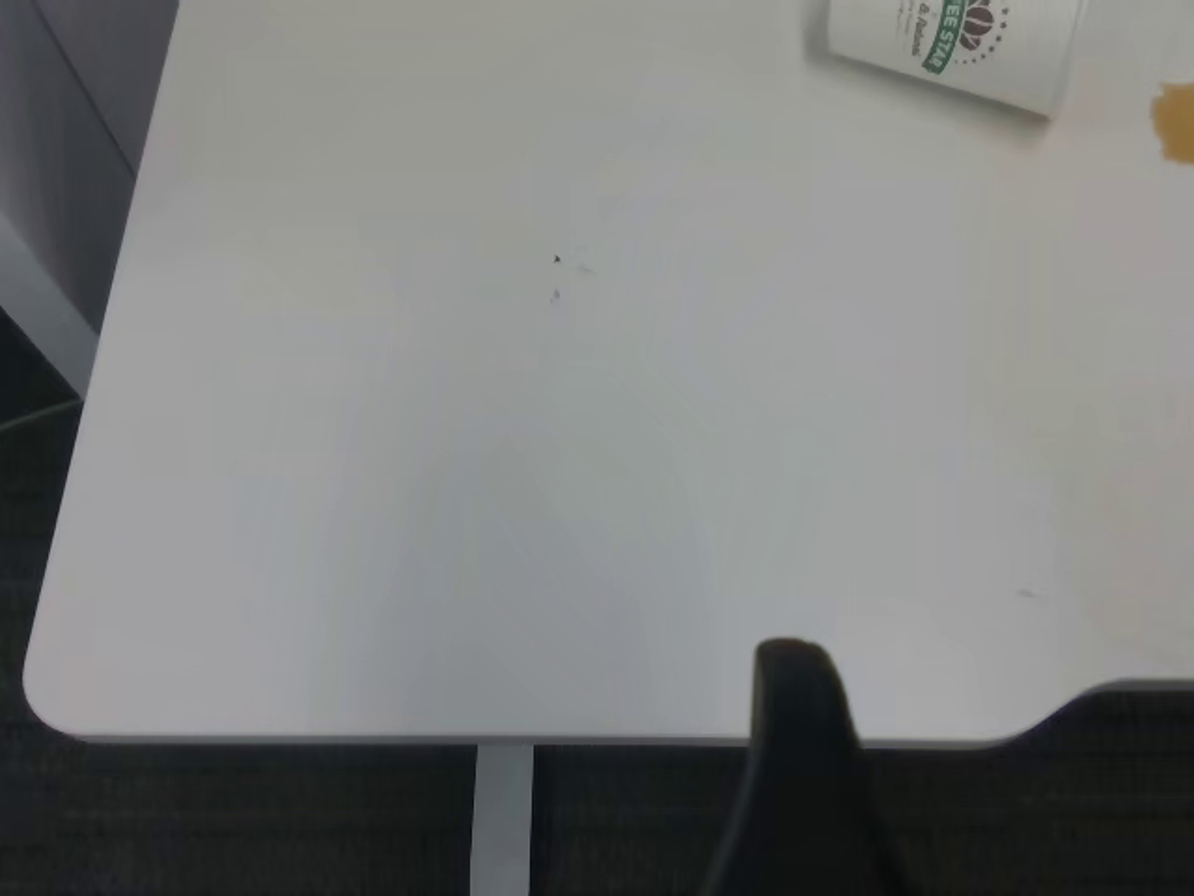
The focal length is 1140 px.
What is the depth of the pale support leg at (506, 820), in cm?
130.3
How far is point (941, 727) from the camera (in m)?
0.469
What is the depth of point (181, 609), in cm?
50.0
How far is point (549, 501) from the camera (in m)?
0.517
